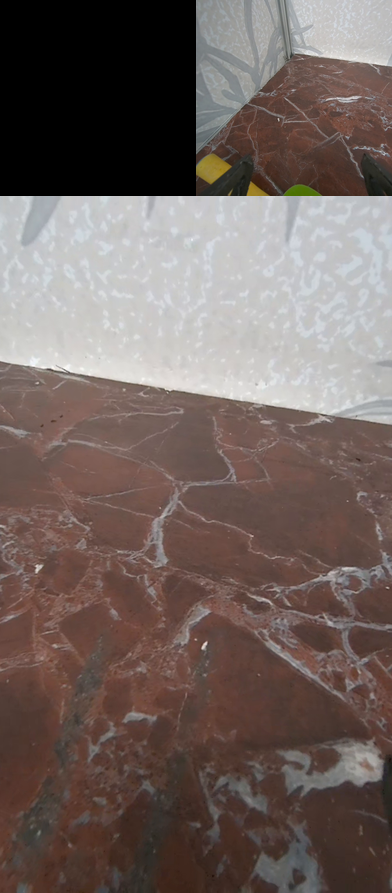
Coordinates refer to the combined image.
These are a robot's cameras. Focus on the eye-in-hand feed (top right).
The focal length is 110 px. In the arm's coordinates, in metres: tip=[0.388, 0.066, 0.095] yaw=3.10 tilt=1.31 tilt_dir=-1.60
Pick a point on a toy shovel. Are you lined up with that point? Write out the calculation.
Toy shovel: pixel (210, 170)
Where the gripper would land if lowered vertically: (308, 185)
Gap right in the picture ≈ -0.122 m
Gap up in the picture ≈ 0.011 m
Picture right, in the arm's axes = (cos(yaw), sin(yaw)) = (cos(3.10), sin(3.10)) = (-0.999, 0.042)
Picture up, in the arm's axes = (-sin(yaw), cos(yaw)) = (-0.042, -0.999)
Move = gap right × picture right + gap up × picture up = -0.122 × (-0.999, 0.042) + 0.011 × (-0.042, -0.999) = (0.121, -0.016) m
New position = tip + move = (0.388, 0.066) + (0.121, -0.016) = (0.509, 0.050) m
Distance to move = √(0.121² + (-0.016)²) = 0.122 m
Lined up (within 0.02 m)? 0.122 ≥ 0.02, so no
